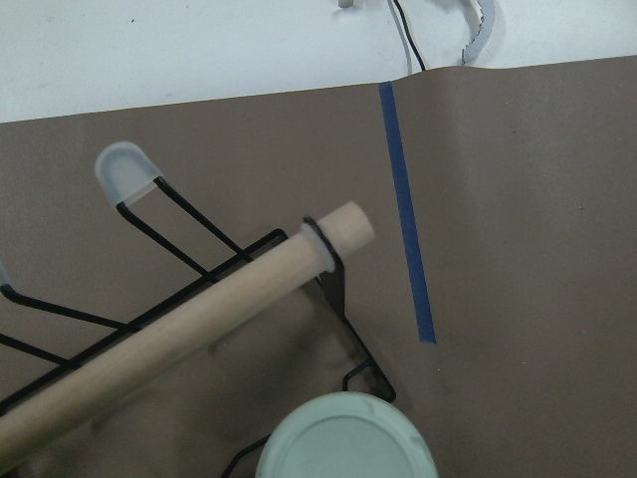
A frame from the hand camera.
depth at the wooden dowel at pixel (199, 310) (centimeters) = 13.0
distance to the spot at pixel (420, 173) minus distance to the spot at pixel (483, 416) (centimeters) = 4.4
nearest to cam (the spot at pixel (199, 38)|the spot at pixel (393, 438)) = spot at pixel (393, 438)
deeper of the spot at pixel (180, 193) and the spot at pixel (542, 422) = spot at pixel (180, 193)
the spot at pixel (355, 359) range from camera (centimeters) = 30.0
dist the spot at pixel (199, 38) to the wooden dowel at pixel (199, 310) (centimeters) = 44.9
